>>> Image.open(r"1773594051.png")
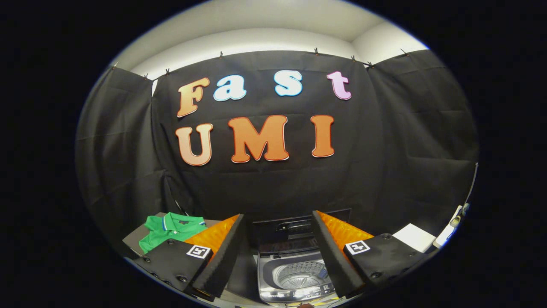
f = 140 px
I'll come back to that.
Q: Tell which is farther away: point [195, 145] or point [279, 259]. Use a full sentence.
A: Between point [279, 259] and point [195, 145], the one that lies farther from the camera is point [195, 145].
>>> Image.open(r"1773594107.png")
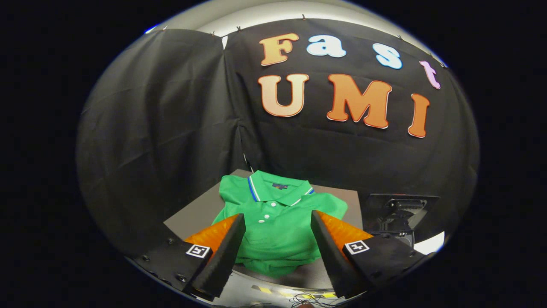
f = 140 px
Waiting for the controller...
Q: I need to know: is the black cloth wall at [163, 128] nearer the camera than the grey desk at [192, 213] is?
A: No
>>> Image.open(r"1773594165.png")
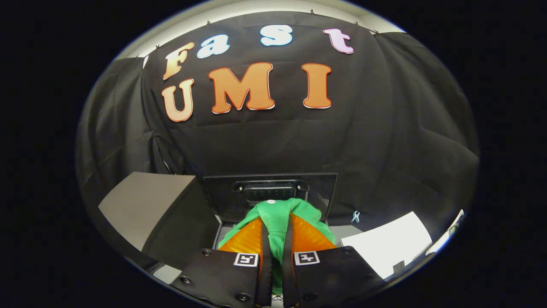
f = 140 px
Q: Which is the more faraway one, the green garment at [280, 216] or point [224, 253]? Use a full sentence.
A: Of the green garment at [280, 216] and point [224, 253], the camera is farther from the green garment at [280, 216].
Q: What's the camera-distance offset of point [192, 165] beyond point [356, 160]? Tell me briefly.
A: The front-to-back separation from point [356, 160] back to point [192, 165] is 17.2cm.
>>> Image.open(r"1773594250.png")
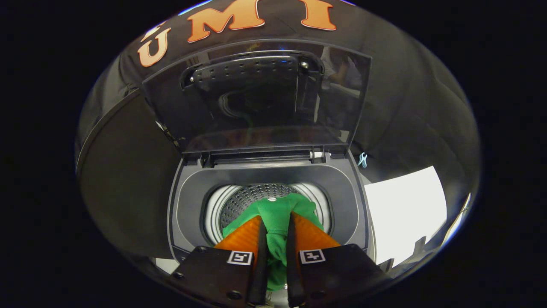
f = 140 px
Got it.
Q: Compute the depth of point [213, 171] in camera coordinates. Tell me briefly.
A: The picture puts point [213, 171] at a depth of 27.9cm.
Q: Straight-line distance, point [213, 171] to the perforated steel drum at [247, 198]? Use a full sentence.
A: In the real scene, point [213, 171] and the perforated steel drum at [247, 198] are separated by 10.4cm, point to point.
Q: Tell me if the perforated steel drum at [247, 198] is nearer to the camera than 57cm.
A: Yes
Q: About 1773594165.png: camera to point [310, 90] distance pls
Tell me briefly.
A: Point [310, 90] has a depth from the camera of 66.5cm.
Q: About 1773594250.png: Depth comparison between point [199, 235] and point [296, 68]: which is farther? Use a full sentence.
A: Between point [199, 235] and point [296, 68], the object deeper in the scene is point [199, 235].
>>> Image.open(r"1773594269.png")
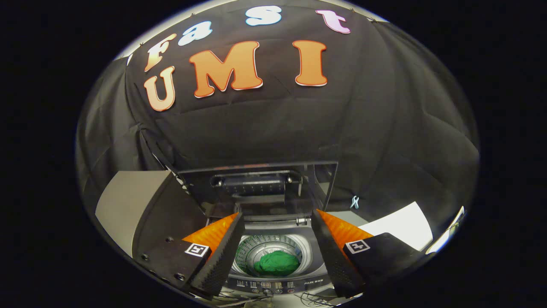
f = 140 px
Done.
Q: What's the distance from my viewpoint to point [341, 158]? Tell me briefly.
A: The picture puts point [341, 158] at a depth of 86.2cm.
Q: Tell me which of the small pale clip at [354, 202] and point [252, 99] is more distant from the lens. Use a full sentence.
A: Depth comparison of the small pale clip at [354, 202] and point [252, 99]: the farther is the small pale clip at [354, 202].
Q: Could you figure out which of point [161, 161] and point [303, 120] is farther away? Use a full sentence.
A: Of point [161, 161] and point [303, 120], the one farther from the camera is point [161, 161].
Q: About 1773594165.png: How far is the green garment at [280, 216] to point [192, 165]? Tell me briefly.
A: Straight-line distance, the green garment at [280, 216] to point [192, 165]: 111.9cm.
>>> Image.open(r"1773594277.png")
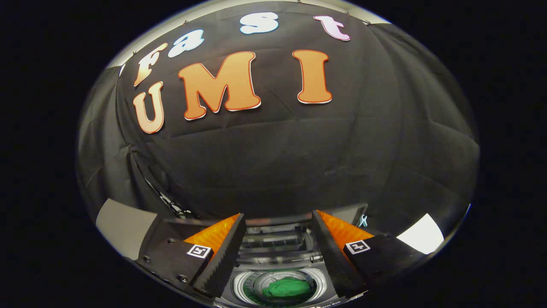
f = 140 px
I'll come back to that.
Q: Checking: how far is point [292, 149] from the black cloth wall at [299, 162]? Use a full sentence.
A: The distance separating point [292, 149] and the black cloth wall at [299, 162] is roughly 8.8cm.
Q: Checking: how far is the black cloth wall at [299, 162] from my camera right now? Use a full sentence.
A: The black cloth wall at [299, 162] is at a depth of 70.5cm.
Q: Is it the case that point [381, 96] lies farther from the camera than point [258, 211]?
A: No
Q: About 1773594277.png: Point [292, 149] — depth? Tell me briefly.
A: The camera sees point [292, 149] at a depth of 66.9cm.
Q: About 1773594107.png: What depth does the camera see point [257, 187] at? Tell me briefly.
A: Looking through the camera, point [257, 187] is about 33.0cm away.
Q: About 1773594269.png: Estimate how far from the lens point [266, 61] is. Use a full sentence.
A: Seen from the camera, point [266, 61] lies at a depth of 51.6cm.
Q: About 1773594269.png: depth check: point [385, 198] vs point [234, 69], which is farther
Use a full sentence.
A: Between point [234, 69] and point [385, 198], the one that lies farther from the camera is point [385, 198].
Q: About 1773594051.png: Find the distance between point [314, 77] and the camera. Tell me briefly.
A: Point [314, 77] is at a depth of 84.5cm.
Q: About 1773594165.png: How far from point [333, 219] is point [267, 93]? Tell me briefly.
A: Going straight from point [267, 93] to point [333, 219] covers 122.0cm.
